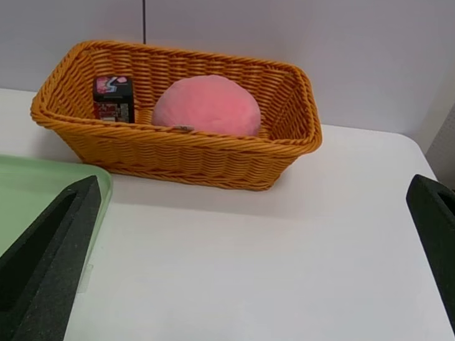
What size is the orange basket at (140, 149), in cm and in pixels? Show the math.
True span ≈ 28.9 cm
Opposite edges: (35, 97), (321, 133)
Span in pixels = √((321 - 35)² + (133 - 97)²) = 288 px
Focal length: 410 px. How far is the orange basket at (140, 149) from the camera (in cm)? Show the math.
Distance = focal length · true span / span in pixels = 410 · 28.9 / 288 = 41.1 cm
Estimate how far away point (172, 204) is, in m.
0.440
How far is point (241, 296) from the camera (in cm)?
36.2
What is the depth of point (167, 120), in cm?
41.5
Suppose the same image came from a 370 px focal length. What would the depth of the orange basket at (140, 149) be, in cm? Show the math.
Distance = focal length · true span / span in pixels = 370 · 28.9 / 288 = 37.1 cm
